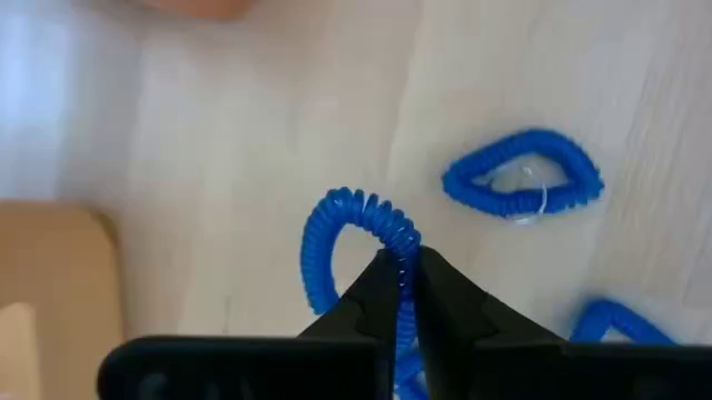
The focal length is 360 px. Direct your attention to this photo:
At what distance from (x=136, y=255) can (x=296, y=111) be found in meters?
0.117

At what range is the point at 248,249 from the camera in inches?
7.08

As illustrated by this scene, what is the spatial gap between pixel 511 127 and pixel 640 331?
9.5cm

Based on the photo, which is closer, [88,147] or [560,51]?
[560,51]

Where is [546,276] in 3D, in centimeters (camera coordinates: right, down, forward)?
(8.1, 3.1, 15.5)

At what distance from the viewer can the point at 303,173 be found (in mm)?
172

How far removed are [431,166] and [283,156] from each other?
7.0cm

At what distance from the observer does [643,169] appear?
145mm

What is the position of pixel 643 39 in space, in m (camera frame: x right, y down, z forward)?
(0.112, -0.065, 0.141)

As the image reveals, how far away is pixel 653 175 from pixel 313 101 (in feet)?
0.484

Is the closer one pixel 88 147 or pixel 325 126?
pixel 325 126

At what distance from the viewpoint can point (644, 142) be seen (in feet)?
0.474

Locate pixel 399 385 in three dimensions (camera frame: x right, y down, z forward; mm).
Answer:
(18, 80, 158)

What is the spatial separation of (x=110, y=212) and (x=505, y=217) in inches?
7.94

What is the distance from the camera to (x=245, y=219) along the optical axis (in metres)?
0.179

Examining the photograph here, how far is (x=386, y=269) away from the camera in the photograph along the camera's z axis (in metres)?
0.089

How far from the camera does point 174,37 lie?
0.180 metres

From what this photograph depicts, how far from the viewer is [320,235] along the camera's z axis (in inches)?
4.57

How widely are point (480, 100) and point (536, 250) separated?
0.069 metres

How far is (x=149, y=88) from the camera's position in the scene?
185mm

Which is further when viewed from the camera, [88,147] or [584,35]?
[88,147]
